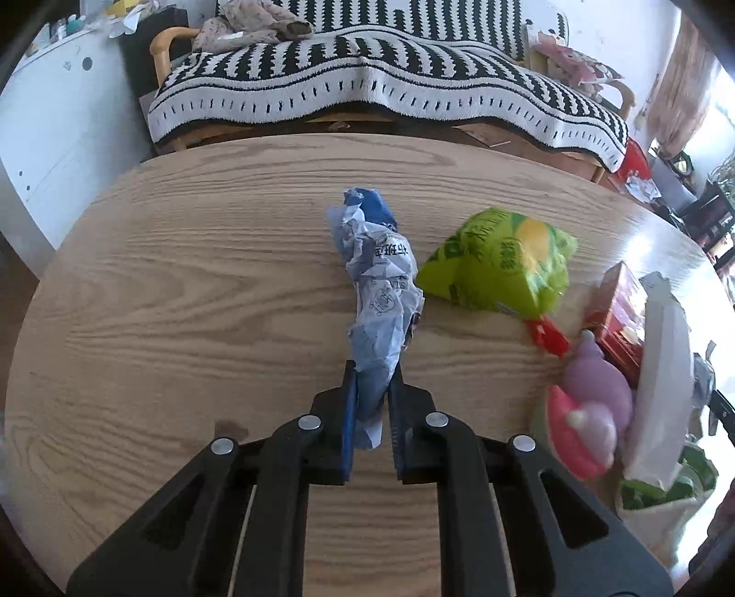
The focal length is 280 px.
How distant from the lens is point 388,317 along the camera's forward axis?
0.11m

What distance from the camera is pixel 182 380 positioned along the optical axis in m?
0.13

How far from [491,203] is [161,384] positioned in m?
0.27

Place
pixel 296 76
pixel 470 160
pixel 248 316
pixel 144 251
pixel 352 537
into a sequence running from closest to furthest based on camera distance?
pixel 352 537, pixel 248 316, pixel 144 251, pixel 470 160, pixel 296 76

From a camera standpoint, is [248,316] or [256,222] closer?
[248,316]

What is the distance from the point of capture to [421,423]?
7.5 centimetres

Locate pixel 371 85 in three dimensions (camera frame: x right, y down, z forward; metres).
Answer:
(0.007, -0.516, 0.544)

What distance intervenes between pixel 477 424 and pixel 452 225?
137 millimetres

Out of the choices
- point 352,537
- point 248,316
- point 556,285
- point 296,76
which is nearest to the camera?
point 352,537

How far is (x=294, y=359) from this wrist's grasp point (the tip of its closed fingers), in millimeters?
38

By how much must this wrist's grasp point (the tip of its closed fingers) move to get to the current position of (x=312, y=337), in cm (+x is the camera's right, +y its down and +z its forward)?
(-2.9, -1.4, 1.4)

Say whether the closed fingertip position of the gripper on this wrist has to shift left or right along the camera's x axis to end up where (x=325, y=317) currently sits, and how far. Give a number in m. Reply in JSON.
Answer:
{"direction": "left", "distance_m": 0.023}

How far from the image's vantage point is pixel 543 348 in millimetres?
147

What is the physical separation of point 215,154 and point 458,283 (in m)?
0.27

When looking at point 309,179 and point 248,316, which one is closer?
point 248,316

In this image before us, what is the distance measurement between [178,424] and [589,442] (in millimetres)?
199

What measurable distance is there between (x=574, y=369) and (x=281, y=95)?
0.77 meters

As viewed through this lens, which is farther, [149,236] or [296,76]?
[296,76]

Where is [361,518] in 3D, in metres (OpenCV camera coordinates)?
(-0.003, 0.099, 0.099)

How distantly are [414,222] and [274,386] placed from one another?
0.14m

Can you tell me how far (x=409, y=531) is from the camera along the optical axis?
0.314 ft

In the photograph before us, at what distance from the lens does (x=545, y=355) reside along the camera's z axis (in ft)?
0.48

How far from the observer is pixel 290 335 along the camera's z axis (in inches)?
5.69

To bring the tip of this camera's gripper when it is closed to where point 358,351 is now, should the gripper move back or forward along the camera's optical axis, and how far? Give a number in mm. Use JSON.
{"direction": "back", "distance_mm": 23}

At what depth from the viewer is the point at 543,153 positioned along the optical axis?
0.76 metres

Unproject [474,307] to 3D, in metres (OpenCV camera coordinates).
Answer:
(0.057, 0.005, 0.144)

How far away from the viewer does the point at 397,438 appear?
0.239 ft
